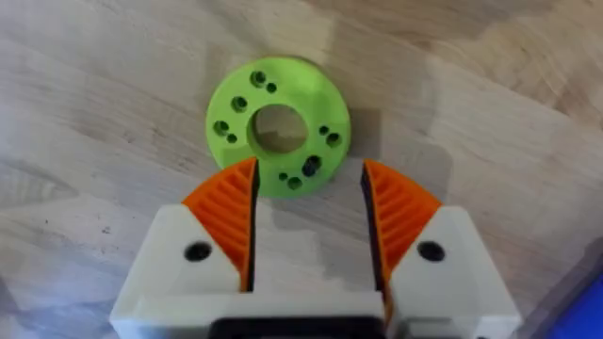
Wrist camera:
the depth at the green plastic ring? ~19.9 cm
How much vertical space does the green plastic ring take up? ~2.4 cm
